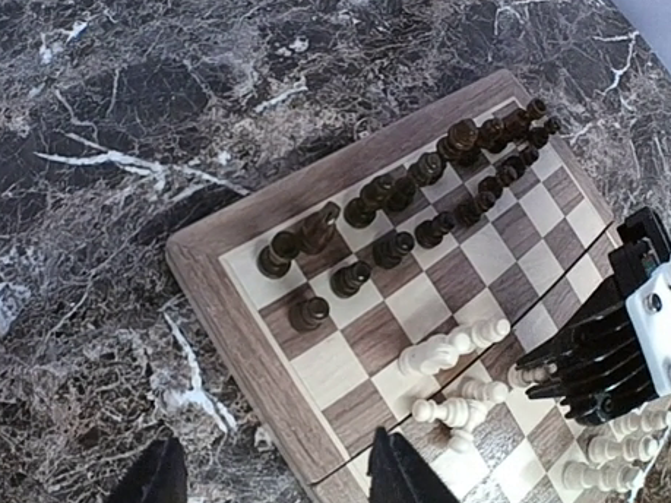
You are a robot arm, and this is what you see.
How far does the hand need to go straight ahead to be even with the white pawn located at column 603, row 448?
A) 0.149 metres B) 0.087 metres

B

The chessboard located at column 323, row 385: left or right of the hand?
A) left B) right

B

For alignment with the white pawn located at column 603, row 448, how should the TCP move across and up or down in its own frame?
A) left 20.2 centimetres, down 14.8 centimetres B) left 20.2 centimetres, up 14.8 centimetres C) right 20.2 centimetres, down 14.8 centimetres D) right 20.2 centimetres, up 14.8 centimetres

C

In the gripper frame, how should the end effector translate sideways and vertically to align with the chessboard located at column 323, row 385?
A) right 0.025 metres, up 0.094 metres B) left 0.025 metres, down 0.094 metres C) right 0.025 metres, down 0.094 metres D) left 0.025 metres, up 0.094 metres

C

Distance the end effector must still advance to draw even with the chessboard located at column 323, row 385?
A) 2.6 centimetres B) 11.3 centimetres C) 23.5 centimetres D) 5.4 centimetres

B

